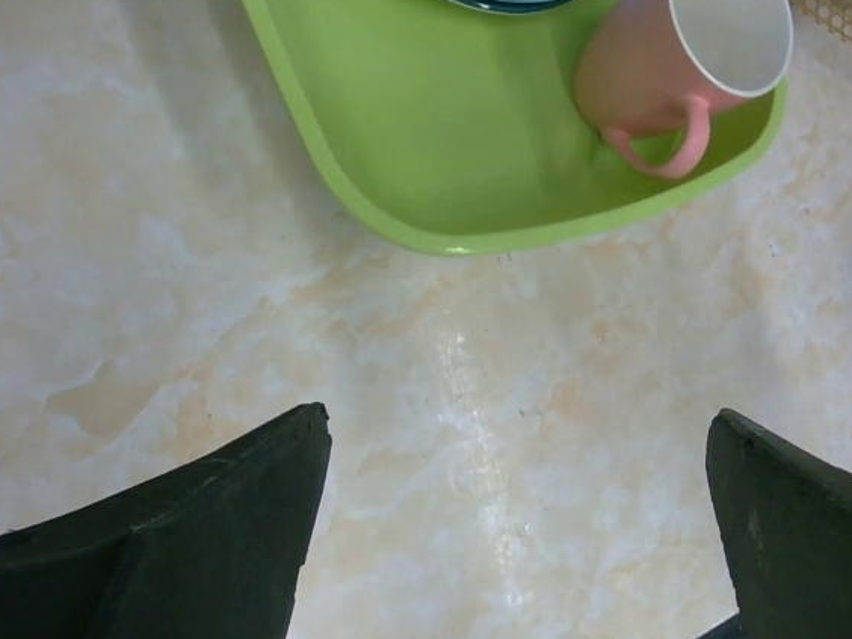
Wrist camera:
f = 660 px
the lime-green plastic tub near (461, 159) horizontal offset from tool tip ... Left 2.8 cm
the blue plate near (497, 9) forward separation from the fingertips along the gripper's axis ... 27.8 cm
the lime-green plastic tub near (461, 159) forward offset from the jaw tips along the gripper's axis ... 22.8 cm
